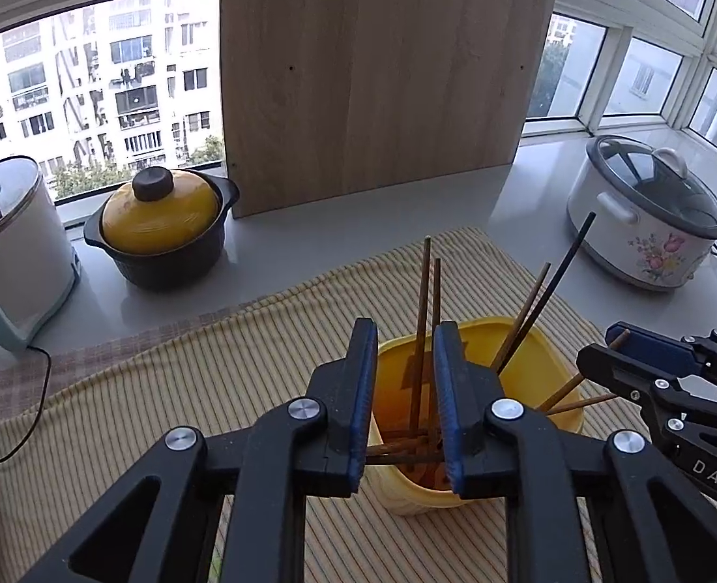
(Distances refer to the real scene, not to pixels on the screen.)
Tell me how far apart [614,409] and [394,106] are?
0.500 m

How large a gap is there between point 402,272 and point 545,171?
1.514 ft

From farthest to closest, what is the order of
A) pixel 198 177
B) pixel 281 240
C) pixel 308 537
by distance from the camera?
1. pixel 281 240
2. pixel 198 177
3. pixel 308 537

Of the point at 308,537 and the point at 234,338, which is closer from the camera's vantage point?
the point at 308,537

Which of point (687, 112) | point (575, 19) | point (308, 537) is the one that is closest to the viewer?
point (308, 537)

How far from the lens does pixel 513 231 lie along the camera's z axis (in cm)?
59.0

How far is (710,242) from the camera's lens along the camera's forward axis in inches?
16.19

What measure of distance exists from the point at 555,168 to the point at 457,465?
0.841 m

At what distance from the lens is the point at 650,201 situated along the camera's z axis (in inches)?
16.57

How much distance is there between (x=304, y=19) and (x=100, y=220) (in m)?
0.341

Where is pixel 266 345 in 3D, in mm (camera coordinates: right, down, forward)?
(-97, 58, 413)

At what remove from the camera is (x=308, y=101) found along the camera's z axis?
47.3 centimetres

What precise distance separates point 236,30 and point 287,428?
17.59 inches

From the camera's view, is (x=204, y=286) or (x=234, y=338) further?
(x=204, y=286)

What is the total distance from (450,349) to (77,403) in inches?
15.80

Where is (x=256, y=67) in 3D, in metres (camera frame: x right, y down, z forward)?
(-0.128, -0.258, 0.412)

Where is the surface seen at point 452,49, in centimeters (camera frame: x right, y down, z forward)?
(13.3, -35.3, 50.3)

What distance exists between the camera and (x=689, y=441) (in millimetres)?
98

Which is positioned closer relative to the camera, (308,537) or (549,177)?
(308,537)

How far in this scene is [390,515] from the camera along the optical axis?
1.018 feet

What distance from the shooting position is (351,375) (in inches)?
3.76

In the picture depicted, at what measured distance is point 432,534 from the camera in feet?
0.980

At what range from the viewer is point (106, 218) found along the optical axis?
0.394 metres
